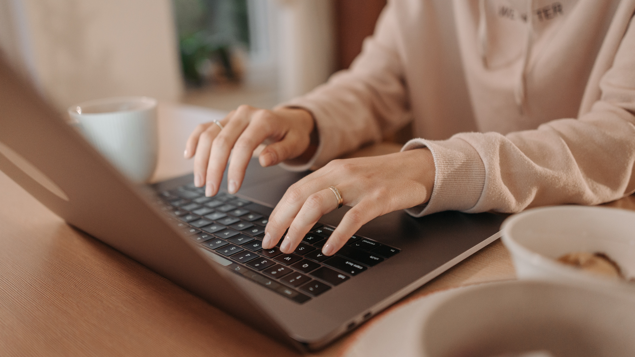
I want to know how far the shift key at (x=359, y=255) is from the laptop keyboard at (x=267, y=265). 8 cm
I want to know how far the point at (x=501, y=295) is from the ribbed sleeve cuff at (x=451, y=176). 24 cm
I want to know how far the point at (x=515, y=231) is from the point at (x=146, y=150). 54 cm
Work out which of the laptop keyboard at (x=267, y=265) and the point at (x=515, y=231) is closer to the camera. The point at (x=515, y=231)
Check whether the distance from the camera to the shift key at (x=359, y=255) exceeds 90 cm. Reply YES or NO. NO
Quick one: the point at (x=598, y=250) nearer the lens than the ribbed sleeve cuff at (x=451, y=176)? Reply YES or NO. YES
